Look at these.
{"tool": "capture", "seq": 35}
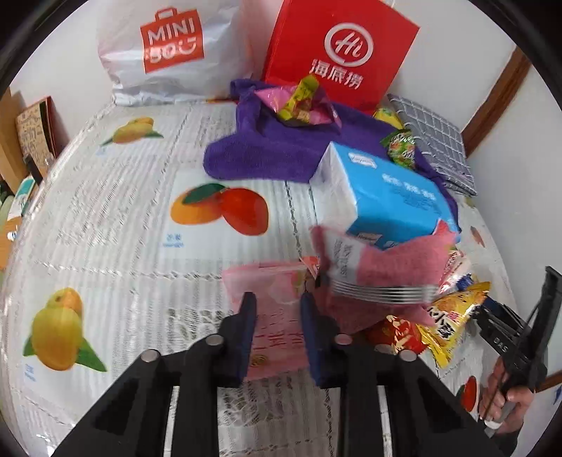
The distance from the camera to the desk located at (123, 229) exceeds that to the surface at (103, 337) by 4.2cm.
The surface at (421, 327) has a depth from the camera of 14.8cm.
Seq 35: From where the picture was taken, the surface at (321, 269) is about 12.0cm away.
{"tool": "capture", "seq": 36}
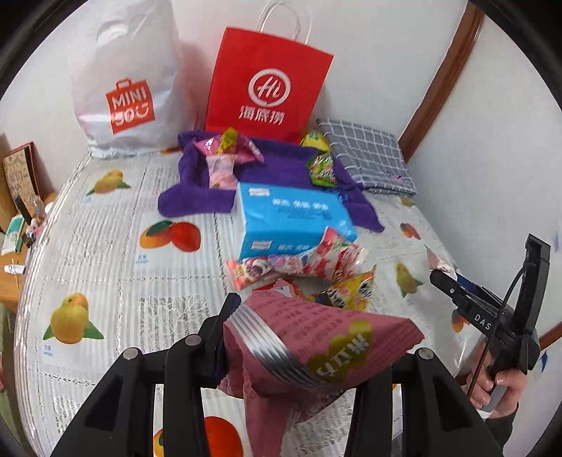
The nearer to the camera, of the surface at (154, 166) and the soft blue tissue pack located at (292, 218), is the soft blue tissue pack located at (292, 218).
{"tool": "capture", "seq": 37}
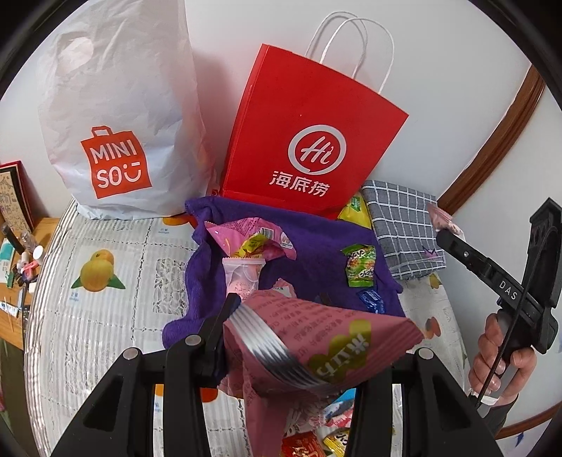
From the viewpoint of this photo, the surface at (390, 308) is 32.9cm away.
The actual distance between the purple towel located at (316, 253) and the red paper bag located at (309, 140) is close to 18.8cm.
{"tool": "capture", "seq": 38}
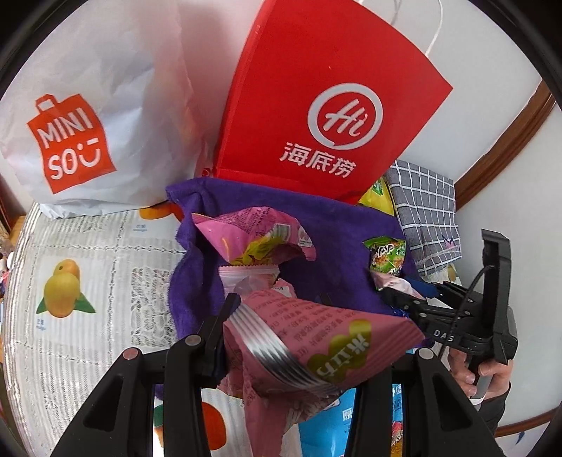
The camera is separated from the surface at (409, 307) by 18.6cm.
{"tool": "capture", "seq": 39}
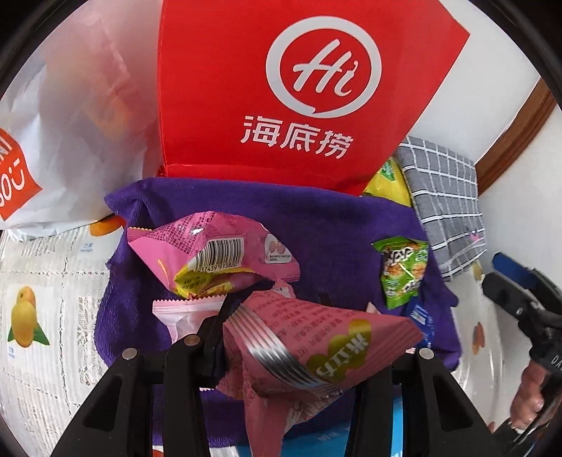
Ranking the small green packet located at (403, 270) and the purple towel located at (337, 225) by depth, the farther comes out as the purple towel.
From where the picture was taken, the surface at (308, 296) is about 18.8cm away.
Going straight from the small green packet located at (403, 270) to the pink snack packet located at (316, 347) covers 17.8cm.
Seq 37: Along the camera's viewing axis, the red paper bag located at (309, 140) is 26.3cm out.
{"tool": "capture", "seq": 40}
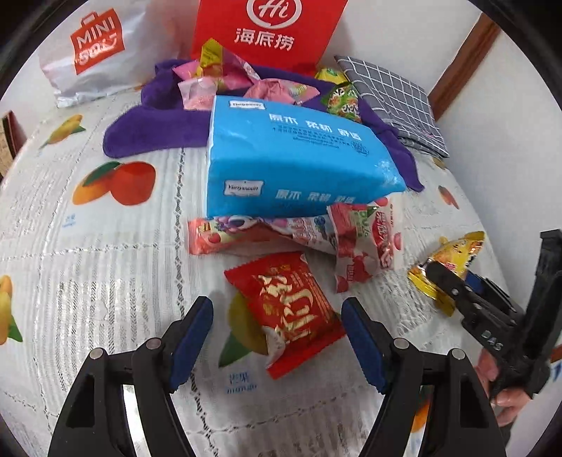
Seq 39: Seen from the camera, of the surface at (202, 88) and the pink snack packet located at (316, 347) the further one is the surface at (202, 88).
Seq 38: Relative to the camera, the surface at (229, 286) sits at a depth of 18.3cm.
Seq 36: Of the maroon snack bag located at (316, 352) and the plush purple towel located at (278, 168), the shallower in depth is the maroon snack bag.
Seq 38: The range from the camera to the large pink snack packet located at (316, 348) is 5.7cm.
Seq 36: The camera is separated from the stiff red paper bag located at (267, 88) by 34.6cm.
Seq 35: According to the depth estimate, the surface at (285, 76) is 28.0cm from the camera.
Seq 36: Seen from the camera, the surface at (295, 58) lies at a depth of 30.3cm.
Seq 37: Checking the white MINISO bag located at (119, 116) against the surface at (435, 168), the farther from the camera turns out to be the surface at (435, 168).
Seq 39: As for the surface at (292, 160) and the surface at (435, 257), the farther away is the surface at (435, 257).
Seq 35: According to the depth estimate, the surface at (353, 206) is 13.9cm from the camera.
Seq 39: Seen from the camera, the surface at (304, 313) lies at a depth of 7.5cm.
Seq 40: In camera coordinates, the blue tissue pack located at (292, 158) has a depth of 11.9cm.
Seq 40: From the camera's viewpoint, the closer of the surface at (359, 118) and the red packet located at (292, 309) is the red packet located at (292, 309).
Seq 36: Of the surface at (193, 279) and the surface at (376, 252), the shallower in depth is the surface at (193, 279).
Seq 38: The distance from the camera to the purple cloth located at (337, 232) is 30.7cm.
